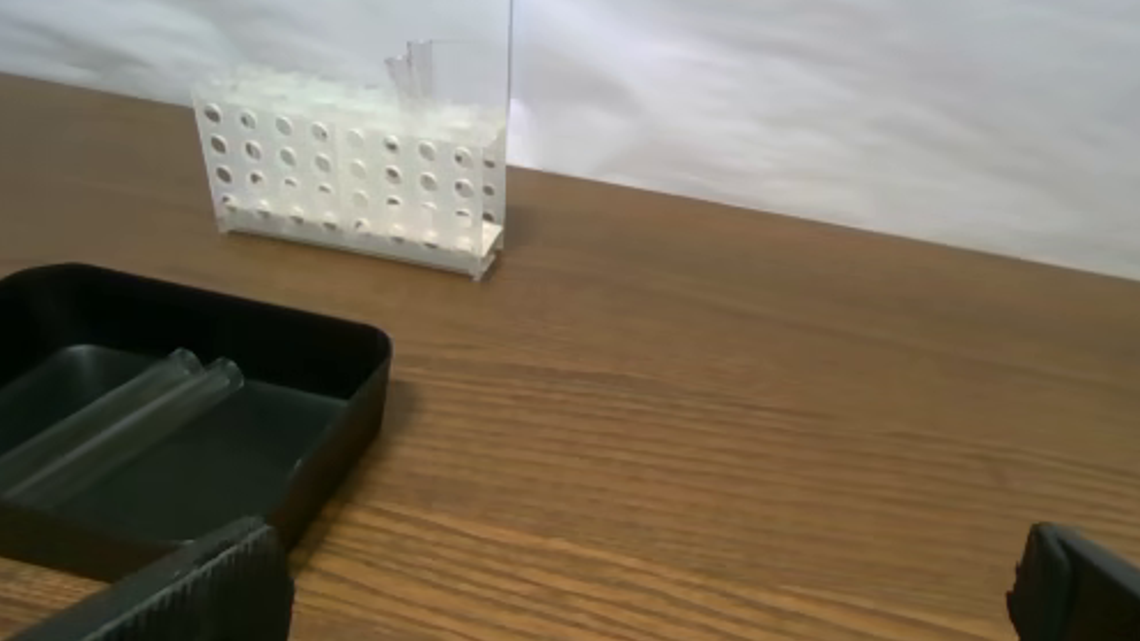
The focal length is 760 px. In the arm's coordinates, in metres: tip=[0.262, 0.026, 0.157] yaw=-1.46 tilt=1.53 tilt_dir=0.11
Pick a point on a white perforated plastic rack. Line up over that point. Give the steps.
White perforated plastic rack: at (343, 178)
Spot straight below the gripper: below the picture
Offset right in the picture ~ -0.186 m
Offset up in the picture ~ 0.379 m
Picture right, in the arm's axes = (cos(yaw), sin(yaw)) = (cos(-1.46), sin(-1.46)) = (0.111, -0.994)
Picture up, in the arm's axes = (-sin(yaw), cos(yaw)) = (0.994, 0.111)
Move = offset right * picture right + offset up * picture up = -0.186 * (0.111, -0.994) + 0.379 * (0.994, 0.111) = (0.356, 0.227) m
New position = tip + move = (0.262, 0.026) + (0.356, 0.227) = (0.618, 0.253) m
Distance to move = sqrt(0.356**2 + 0.227**2) = 0.422 m
Lined up already (within 0.02 m)? 0.422 >= 0.02, so no
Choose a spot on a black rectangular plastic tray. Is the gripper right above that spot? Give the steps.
Black rectangular plastic tray: at (359, 414)
Spot straight below the gripper: below the picture
Offset right in the picture ~ -0.110 m
Offset up in the picture ~ 0.182 m
Picture right, in the arm's axes = (cos(yaw), sin(yaw)) = (cos(-1.46), sin(-1.46)) = (0.111, -0.994)
Picture up, in the arm's axes = (-sin(yaw), cos(yaw)) = (0.994, 0.111)
Move = offset right * picture right + offset up * picture up = -0.110 * (0.111, -0.994) + 0.182 * (0.994, 0.111) = (0.169, 0.130) m
New position = tip + move = (0.262, 0.026) + (0.169, 0.130) = (0.431, 0.156) m
Distance to move = sqrt(0.169**2 + 0.130**2) = 0.213 m
Lined up (within 0.02 m)? 0.213 >= 0.02, so no
